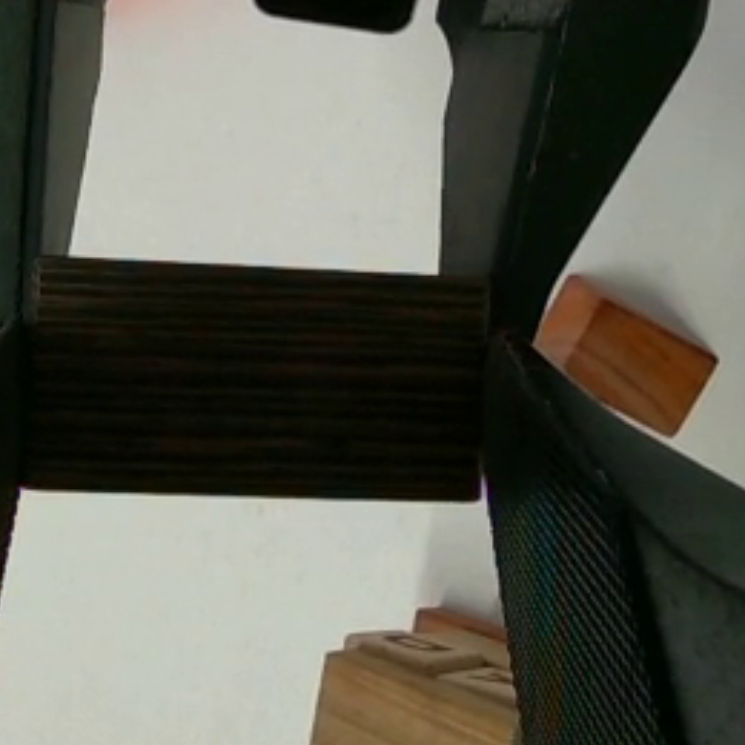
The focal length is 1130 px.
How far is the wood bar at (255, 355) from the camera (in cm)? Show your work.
Actual size: about 2.9 cm
Endpoints: (249, 493), (260, 270)
Apparent size = sqrt((260 - 249)^2 + (493 - 270)^2) = 223 px
Depth = focal length * actual size / apparent size = 1130 * 2.9 / 223 = 14.7 cm
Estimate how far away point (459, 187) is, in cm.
18.1
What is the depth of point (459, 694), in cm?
28.4
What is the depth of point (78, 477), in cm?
14.4
